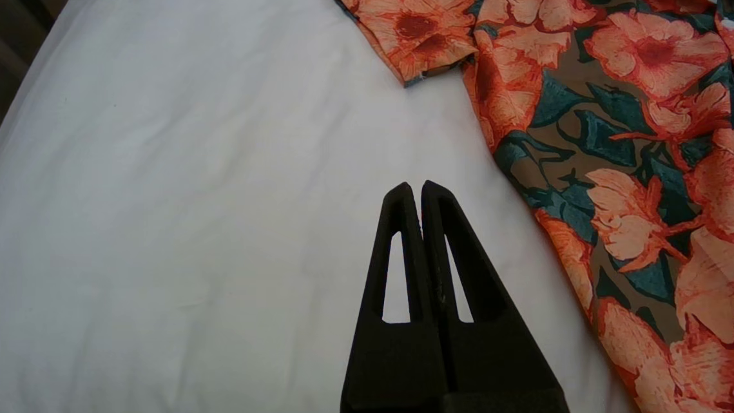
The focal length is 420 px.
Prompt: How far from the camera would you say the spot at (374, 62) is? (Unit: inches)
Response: The depth is 14.2 inches.

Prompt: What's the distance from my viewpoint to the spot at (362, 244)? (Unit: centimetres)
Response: 28.1 centimetres, roughly.

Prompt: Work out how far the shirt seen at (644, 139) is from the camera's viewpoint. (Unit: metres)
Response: The camera is 0.288 metres from the shirt seen at (644, 139).

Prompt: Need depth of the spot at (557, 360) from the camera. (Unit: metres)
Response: I'd say 0.231 metres.

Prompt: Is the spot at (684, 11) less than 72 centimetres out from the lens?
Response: Yes.

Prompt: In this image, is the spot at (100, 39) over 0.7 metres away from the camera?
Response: No.

